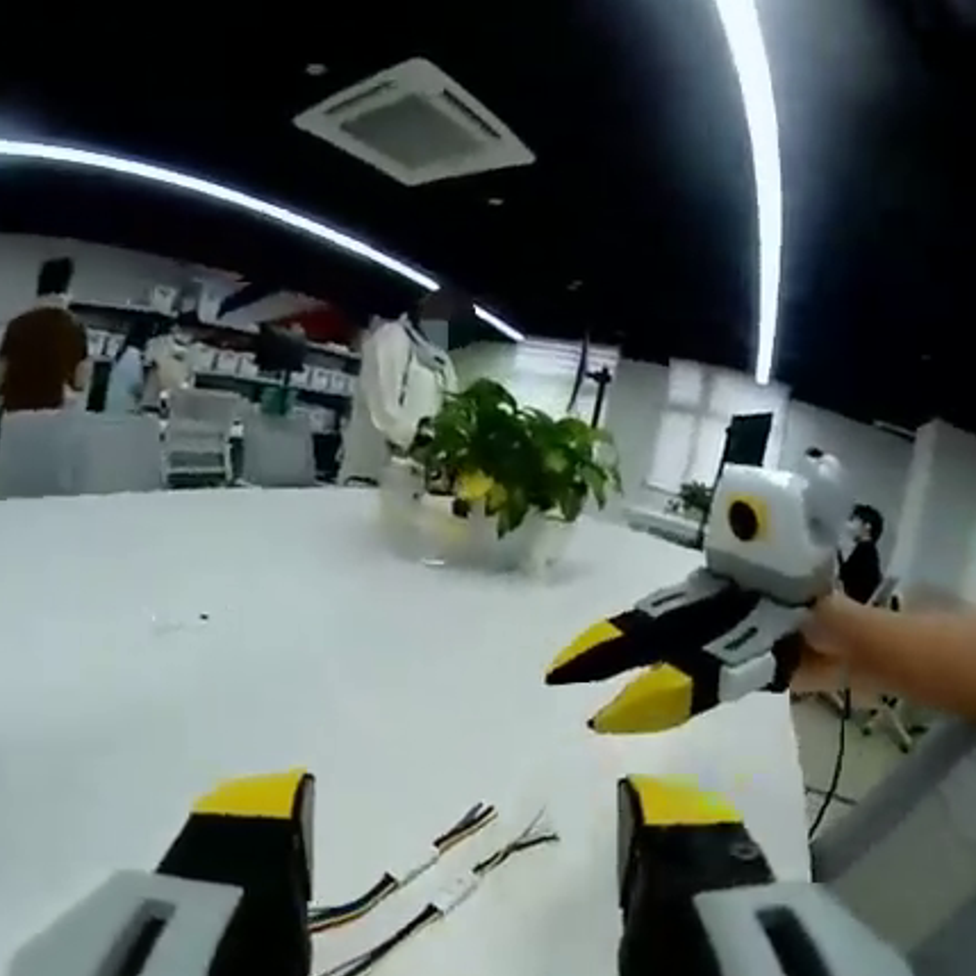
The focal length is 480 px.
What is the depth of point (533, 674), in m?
0.504
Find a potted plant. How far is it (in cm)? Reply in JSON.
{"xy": [513, 469], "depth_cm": 79.4}
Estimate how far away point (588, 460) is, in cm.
82.0
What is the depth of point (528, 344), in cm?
554.5
